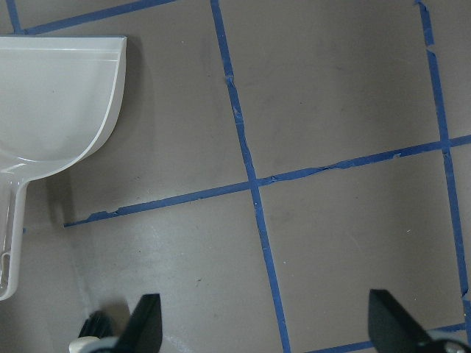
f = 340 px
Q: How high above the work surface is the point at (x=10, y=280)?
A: 3.5 in
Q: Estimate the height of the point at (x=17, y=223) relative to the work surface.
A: 2.8 in
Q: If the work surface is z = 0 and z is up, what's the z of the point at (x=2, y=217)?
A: 2.7 in
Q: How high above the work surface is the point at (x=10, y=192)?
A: 2.3 in
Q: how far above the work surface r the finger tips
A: 10.7 in
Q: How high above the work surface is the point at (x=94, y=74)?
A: 0.0 in
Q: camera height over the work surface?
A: 16.7 in
